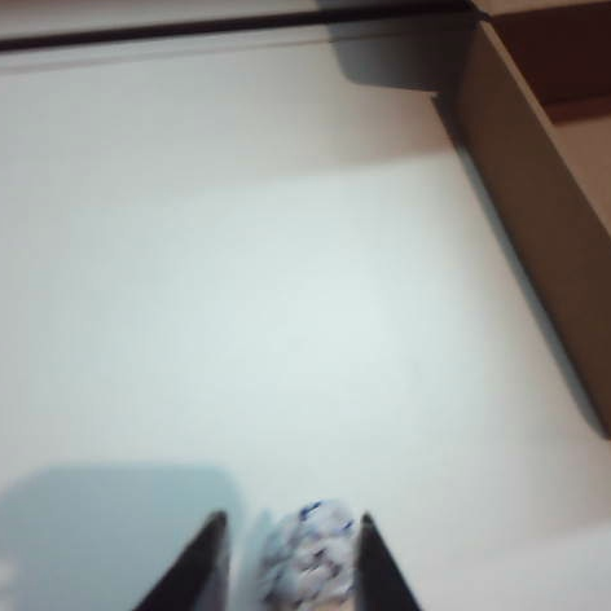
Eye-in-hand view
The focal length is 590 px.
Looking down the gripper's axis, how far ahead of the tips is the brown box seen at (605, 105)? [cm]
29.1 centimeters.

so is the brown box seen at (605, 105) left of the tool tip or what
No.

